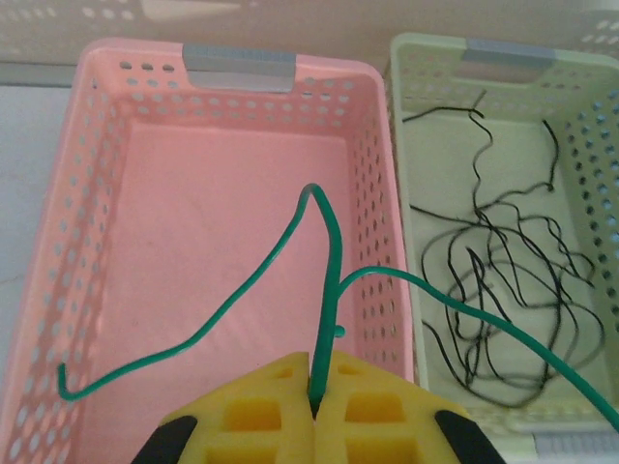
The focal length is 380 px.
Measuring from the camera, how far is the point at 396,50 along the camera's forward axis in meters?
0.289

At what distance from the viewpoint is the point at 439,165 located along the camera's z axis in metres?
0.353

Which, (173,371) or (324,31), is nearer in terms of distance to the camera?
(173,371)

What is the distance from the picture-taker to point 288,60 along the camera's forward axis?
27.2cm

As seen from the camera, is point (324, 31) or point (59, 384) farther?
point (324, 31)

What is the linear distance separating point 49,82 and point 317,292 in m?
0.305

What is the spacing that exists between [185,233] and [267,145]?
10.4cm

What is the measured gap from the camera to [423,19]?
338 mm

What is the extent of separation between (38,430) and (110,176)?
170 mm

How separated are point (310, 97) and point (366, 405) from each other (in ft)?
0.871

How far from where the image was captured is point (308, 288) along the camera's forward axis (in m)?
0.299

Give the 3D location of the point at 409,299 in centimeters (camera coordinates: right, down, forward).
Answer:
(6.0, 4.1, 23.0)

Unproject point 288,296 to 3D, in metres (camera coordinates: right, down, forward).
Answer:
(-0.017, 0.050, 0.296)

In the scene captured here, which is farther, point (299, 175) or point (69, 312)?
point (299, 175)

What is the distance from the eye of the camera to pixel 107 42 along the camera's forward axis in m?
0.255

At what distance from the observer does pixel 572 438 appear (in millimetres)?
215

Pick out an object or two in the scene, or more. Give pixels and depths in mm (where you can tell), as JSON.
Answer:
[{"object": "pale green basket", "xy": [406, 193], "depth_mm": 252}, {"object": "green cable", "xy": [335, 246]}, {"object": "pink basket", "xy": [88, 243], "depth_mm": 255}]

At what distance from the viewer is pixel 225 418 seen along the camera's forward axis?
0.064 metres
